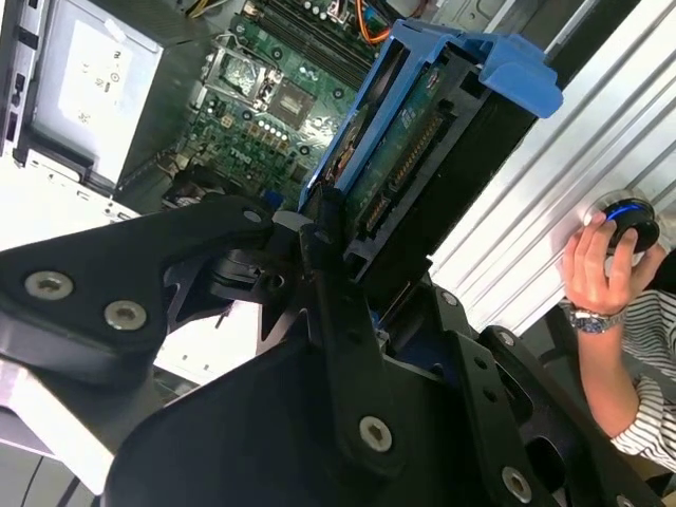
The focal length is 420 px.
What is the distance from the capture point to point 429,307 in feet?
0.404

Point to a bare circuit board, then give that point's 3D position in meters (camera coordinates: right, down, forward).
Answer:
[417, 143], at (0.022, -0.029, 0.110)

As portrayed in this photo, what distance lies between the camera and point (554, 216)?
526 mm

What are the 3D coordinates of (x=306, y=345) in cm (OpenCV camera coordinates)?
(-0.6, 1.9, 8.3)

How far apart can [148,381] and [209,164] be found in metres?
0.465

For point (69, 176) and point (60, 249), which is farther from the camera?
point (69, 176)

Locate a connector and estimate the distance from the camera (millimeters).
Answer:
[404, 183], 114 millimeters

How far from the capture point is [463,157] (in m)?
0.108

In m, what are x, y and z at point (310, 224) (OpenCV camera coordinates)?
(-0.007, -0.008, 0.119)

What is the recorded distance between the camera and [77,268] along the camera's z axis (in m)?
0.070

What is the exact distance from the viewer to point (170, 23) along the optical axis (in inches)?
14.07

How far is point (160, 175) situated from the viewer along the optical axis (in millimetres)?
425

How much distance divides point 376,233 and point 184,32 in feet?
1.100

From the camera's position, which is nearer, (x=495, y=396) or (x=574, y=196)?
(x=495, y=396)

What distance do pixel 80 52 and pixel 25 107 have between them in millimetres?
66

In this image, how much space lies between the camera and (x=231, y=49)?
1.402ft

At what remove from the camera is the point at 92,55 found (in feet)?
1.026

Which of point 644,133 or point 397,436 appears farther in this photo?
point 644,133

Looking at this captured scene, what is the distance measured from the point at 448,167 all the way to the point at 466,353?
4.8 cm
